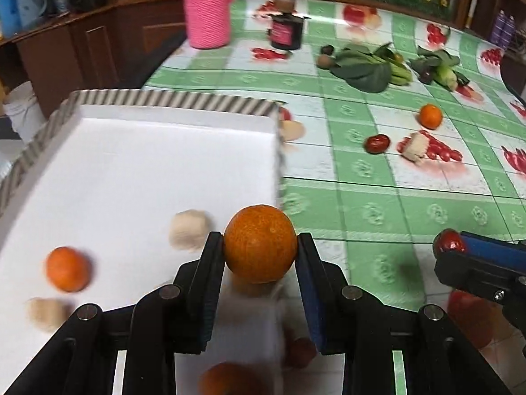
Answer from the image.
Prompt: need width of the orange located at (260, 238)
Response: About 2.9 centimetres.

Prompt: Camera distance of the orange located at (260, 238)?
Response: About 10.5 centimetres.

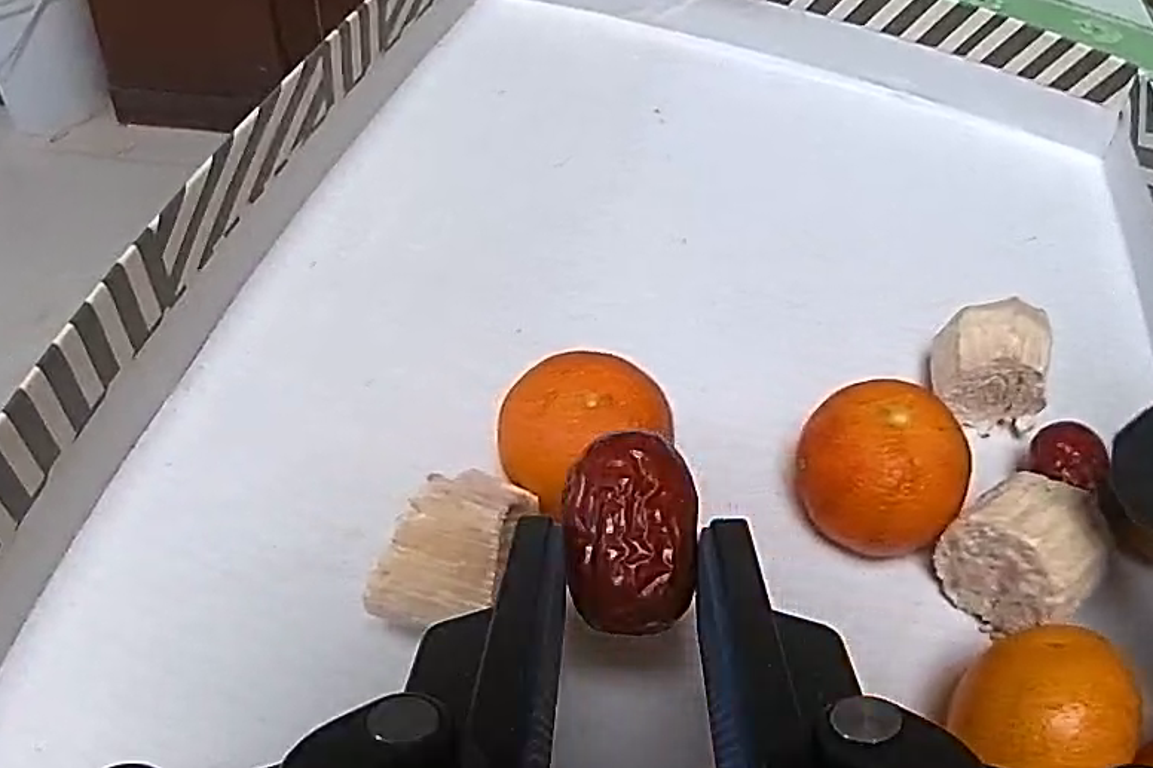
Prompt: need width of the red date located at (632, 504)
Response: About 1.7 centimetres.

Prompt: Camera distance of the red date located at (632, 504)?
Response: About 12.1 centimetres.

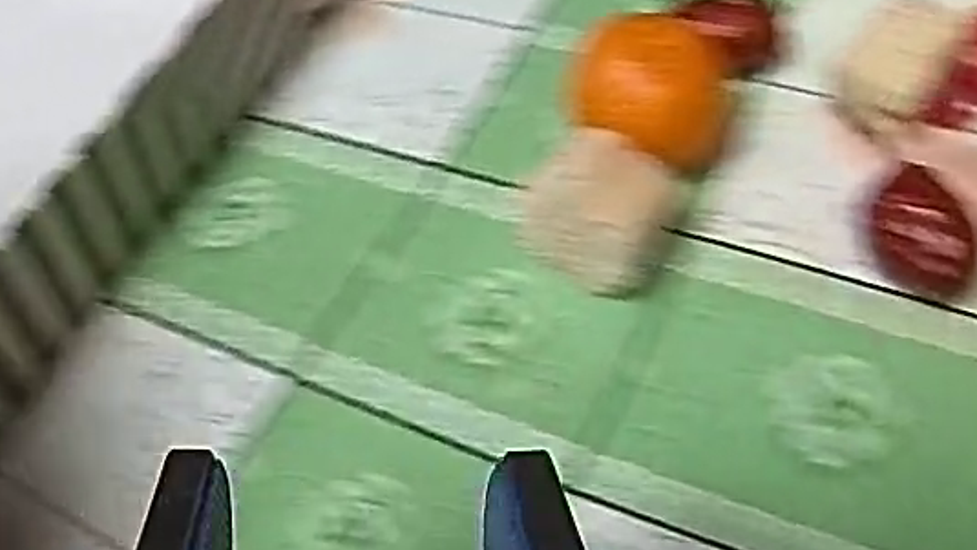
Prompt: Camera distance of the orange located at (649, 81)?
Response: About 21.0 centimetres.

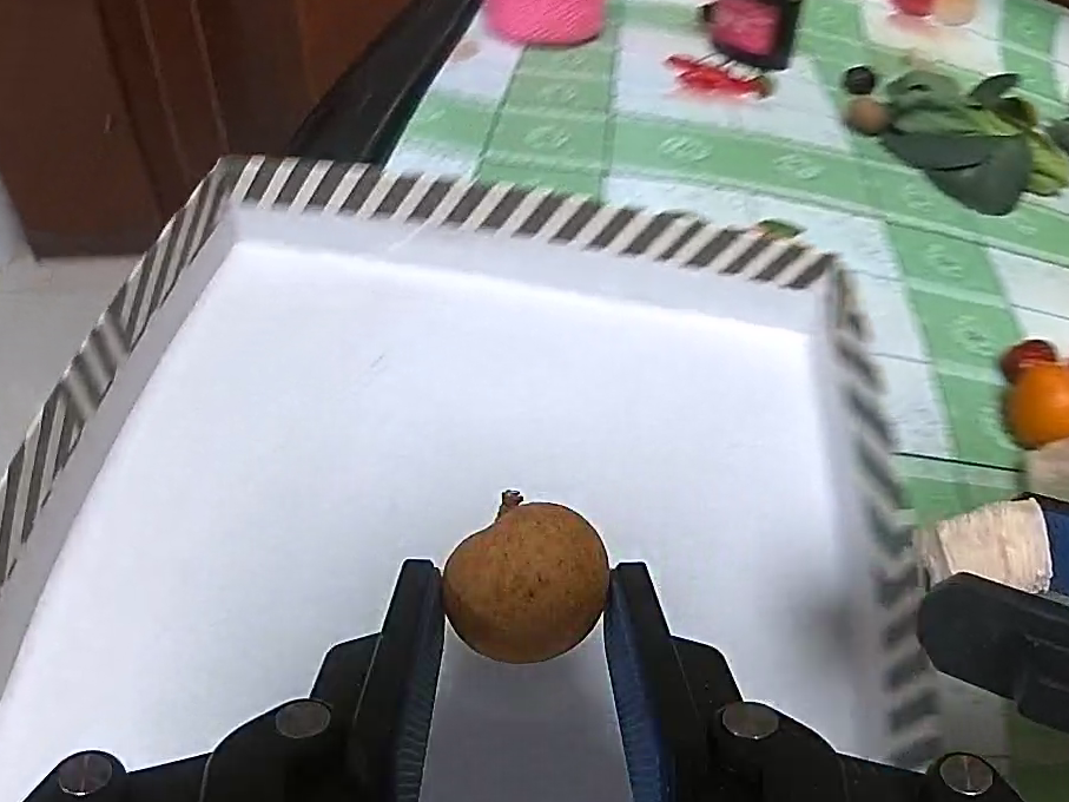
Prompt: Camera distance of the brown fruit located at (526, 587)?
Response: About 10.9 centimetres.

